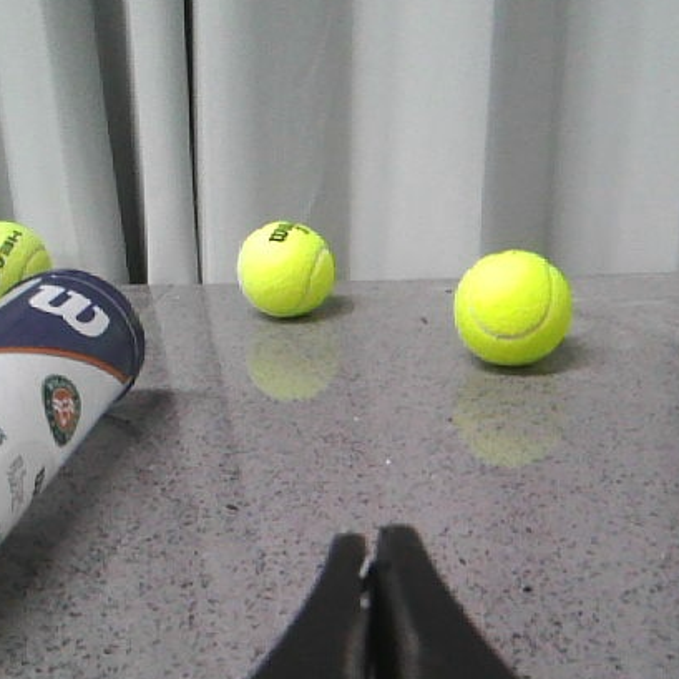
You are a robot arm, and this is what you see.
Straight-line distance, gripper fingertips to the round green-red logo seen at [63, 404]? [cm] Something like 25.8 cm.
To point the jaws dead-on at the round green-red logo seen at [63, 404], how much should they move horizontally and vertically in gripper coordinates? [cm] It's 13.0 cm left and 6.1 cm down in the gripper's frame.
